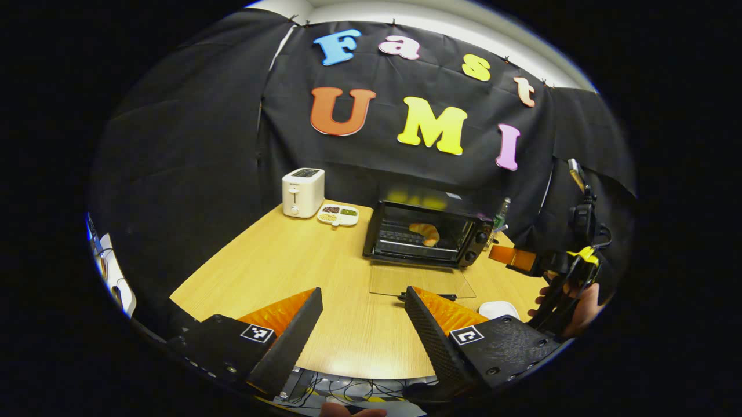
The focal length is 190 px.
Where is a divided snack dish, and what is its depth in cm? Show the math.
Pixel: (338, 215)
Endpoints: (317, 214), (358, 217)
Size in pixels = √((358 − 317)² + (217 − 214)²) = 41 px
Actual size ≈ 14.4 cm
Distance = focal length × actual size / size in pixels = 190 × 14.4 / 41 = 66.7 cm
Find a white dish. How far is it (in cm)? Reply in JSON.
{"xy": [498, 310], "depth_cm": 29.8}
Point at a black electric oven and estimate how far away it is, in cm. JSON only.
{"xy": [426, 231], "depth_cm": 50.7}
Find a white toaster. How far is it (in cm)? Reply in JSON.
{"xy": [302, 192], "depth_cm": 55.1}
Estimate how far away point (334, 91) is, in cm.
65.9
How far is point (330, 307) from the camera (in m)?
0.302
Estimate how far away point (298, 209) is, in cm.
57.2
